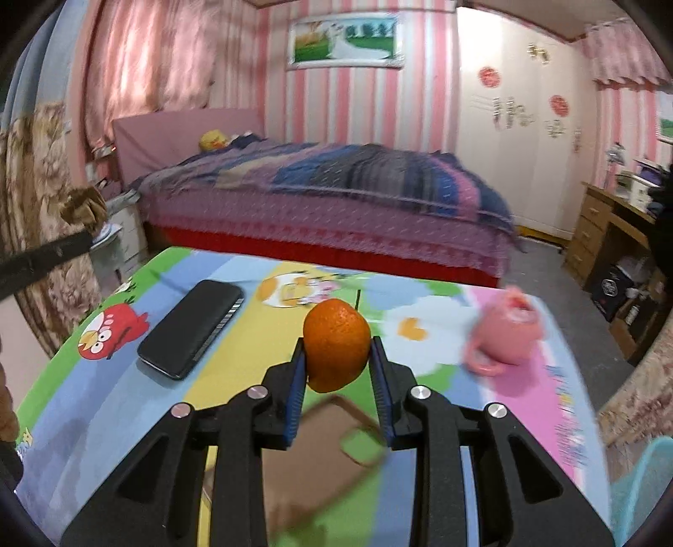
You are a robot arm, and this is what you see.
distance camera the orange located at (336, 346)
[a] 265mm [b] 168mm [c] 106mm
c
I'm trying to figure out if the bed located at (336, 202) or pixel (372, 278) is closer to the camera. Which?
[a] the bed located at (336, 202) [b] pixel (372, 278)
b
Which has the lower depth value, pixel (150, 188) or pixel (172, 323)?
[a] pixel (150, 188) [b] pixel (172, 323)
b
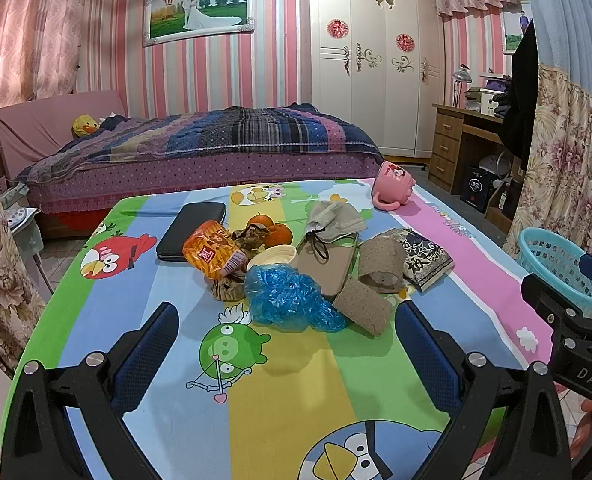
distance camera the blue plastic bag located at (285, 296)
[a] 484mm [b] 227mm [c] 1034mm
b
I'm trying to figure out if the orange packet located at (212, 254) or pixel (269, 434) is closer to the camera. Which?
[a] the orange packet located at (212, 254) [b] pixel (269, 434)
b
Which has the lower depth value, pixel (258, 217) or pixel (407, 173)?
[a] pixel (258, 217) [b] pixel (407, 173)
a
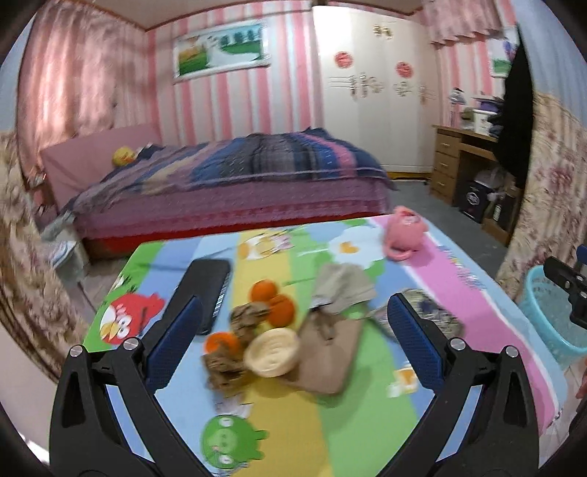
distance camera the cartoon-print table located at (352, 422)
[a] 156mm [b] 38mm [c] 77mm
a
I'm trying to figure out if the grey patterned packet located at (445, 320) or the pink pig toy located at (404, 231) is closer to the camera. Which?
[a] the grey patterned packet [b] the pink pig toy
a
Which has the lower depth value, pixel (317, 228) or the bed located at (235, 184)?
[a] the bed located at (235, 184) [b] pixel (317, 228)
b
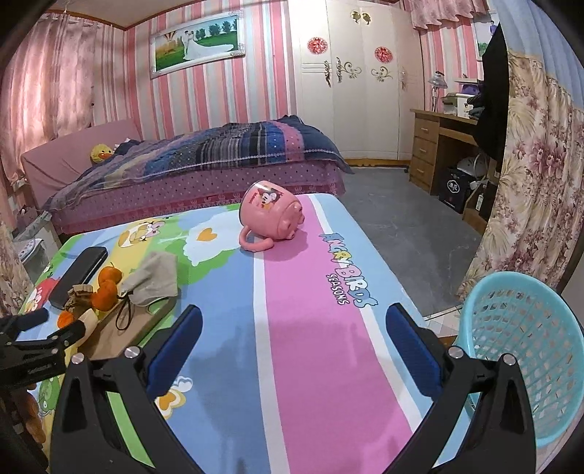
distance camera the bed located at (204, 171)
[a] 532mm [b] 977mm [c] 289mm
b
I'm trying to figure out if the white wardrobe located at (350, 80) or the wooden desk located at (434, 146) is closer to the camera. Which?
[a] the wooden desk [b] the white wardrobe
a
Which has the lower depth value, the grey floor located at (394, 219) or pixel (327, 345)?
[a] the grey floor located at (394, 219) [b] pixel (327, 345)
b
